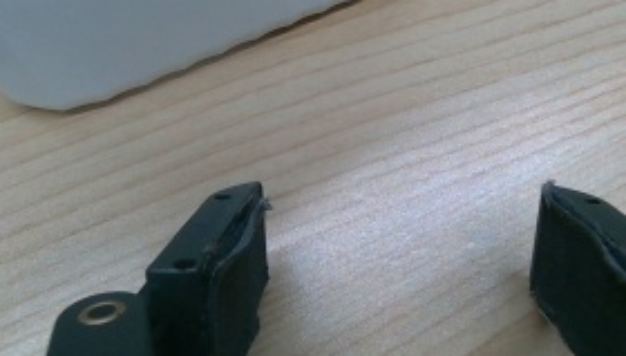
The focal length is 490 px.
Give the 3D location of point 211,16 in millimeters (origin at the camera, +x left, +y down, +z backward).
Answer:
(26, -41, -128)

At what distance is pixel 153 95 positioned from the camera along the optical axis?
0.138 metres

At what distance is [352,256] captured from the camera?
10.9cm

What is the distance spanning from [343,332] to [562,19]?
0.117 m

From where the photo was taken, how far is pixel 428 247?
0.109 metres

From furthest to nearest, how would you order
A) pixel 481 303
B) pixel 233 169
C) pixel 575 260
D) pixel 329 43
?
pixel 329 43 > pixel 233 169 > pixel 481 303 > pixel 575 260

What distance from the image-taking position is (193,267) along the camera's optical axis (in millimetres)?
68

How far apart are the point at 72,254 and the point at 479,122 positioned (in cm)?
10.4

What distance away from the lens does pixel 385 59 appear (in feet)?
0.460

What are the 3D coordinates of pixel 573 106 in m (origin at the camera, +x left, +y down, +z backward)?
(-0.071, -0.020, -0.127)

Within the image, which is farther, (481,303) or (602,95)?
(602,95)

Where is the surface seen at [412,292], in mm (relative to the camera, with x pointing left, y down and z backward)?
(-22, 25, -103)

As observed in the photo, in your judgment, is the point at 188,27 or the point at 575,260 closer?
the point at 575,260

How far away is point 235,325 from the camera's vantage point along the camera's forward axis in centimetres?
7.6

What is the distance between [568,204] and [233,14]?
95 millimetres

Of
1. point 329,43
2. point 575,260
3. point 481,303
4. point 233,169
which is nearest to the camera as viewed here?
point 575,260

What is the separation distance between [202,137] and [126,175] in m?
0.021

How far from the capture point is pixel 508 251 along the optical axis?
0.107 m

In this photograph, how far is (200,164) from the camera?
12.5cm

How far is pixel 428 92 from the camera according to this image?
0.132 metres

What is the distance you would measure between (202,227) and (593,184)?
9.4cm

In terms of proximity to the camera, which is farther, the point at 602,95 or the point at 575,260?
the point at 602,95

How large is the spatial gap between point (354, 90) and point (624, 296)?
8.8 centimetres
